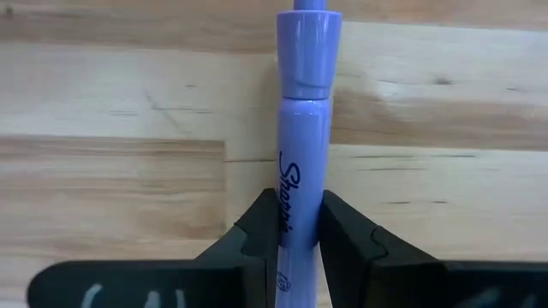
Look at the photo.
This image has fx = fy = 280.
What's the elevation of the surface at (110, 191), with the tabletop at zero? Its height is 0 mm.
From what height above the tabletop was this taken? The camera is at 103 mm.
